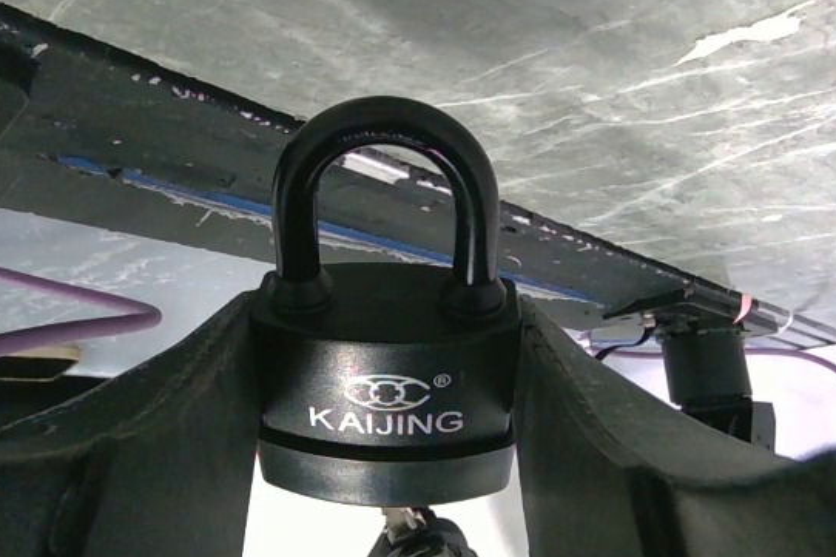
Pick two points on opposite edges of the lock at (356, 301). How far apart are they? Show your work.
Actual size ≈ 5.3 cm
Endpoints: (253, 301), (517, 301)
Size in the image = 517 − 253 = 264 px
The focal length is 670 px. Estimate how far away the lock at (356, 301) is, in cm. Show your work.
Distance from the camera = focal length × actual size ÷ size in the image = 670 × 5.3 ÷ 264 = 13.5 cm
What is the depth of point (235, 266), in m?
0.356
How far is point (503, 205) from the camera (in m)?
0.304
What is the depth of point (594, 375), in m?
0.098
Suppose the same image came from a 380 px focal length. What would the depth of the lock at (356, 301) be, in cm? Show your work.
Distance from the camera = focal length × actual size ÷ size in the image = 380 × 5.3 ÷ 264 = 7.6 cm
